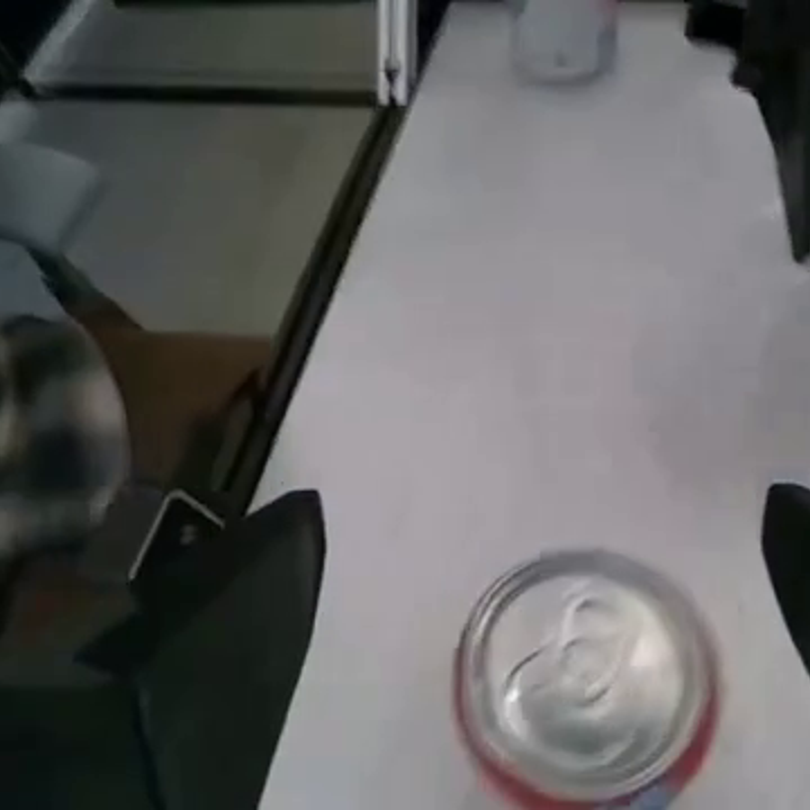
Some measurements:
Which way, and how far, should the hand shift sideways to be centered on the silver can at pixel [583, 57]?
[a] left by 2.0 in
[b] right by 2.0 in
[b] right by 2.0 in
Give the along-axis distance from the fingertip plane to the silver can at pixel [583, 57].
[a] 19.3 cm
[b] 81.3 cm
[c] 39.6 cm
[c] 39.6 cm
